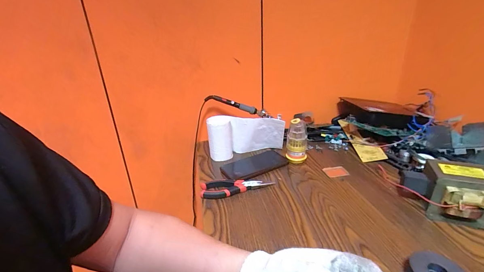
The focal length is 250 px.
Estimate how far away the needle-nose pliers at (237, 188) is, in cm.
54.1
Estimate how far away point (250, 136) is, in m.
0.656
